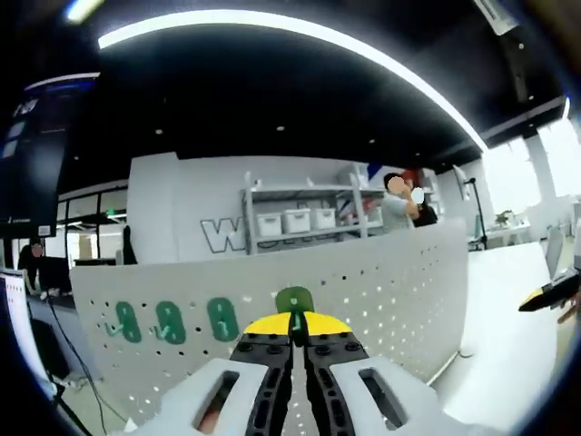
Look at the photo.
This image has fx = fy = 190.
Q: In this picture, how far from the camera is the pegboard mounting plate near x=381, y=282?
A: About 8 in
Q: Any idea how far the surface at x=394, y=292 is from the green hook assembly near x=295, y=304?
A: About 7 in
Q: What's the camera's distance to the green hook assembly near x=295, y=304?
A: About 4 in
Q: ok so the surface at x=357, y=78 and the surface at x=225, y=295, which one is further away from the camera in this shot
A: The surface at x=357, y=78
